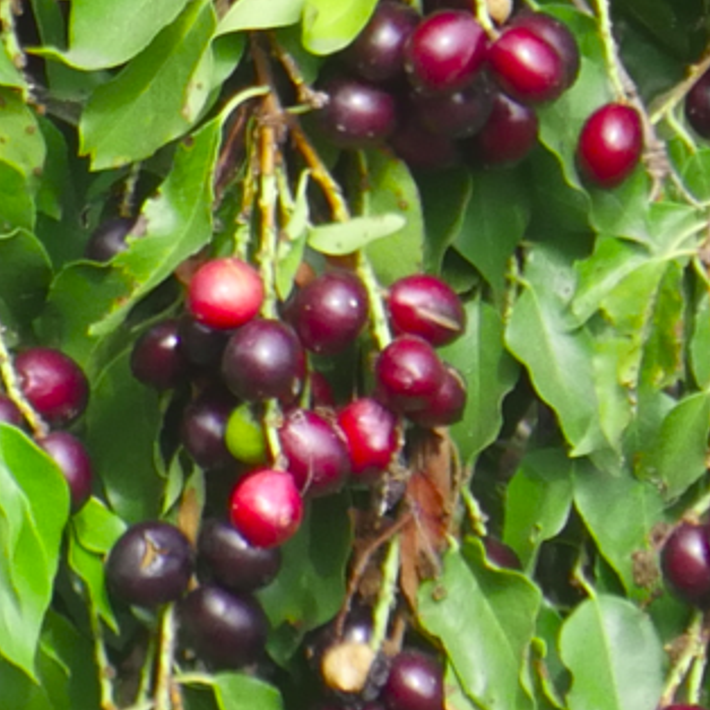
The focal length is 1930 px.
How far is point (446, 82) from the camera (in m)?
0.240
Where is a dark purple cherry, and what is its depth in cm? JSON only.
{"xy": [150, 564], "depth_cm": 24.3}
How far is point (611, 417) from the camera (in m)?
0.254
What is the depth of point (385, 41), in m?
0.247
